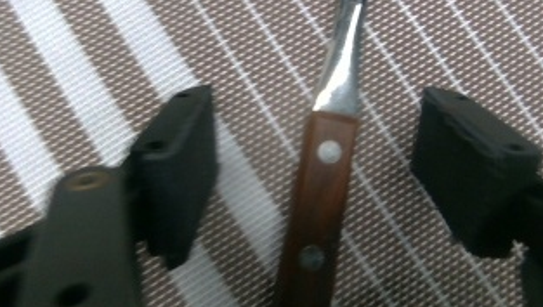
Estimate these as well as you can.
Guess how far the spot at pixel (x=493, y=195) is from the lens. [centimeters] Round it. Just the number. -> 7
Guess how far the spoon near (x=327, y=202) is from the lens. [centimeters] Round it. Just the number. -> 9
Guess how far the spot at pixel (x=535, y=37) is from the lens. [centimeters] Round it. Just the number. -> 11
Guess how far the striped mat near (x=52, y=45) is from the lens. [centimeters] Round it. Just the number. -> 11
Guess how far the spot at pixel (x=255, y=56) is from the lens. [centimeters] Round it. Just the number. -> 11
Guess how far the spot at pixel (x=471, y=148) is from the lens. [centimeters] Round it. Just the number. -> 7
